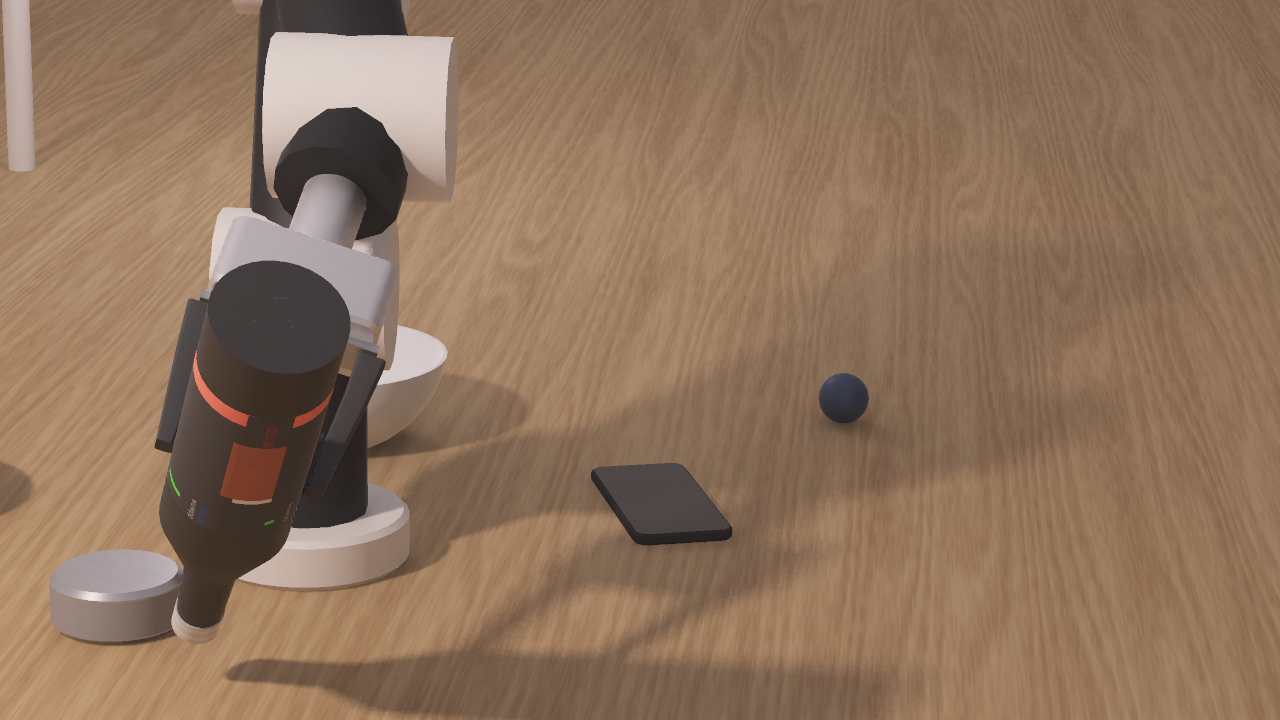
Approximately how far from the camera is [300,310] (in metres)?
1.493

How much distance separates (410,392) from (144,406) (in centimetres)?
25.9

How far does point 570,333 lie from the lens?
2465mm

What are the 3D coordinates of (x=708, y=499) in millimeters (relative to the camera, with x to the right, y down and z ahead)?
(50, 101, 2041)

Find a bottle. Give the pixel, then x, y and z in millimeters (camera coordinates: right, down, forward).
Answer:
(248,430), at (-208, 38, 1502)

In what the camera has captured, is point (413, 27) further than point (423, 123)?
Yes

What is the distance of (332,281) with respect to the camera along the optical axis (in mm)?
1672

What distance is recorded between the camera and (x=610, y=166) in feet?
10.121

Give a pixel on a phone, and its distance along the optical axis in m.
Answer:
(660,504), 2.028 m

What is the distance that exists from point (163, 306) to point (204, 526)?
3.172ft

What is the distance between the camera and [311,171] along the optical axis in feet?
5.713

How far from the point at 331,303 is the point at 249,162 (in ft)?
5.212

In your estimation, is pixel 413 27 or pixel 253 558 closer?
pixel 253 558

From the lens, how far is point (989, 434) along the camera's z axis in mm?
2227

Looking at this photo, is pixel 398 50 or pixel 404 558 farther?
pixel 404 558

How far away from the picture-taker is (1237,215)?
2.945 meters

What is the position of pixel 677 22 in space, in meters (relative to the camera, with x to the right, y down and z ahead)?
(0.052, -0.472, 3.945)

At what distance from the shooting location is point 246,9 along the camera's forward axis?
74.90 inches

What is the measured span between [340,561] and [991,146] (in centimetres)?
153.7
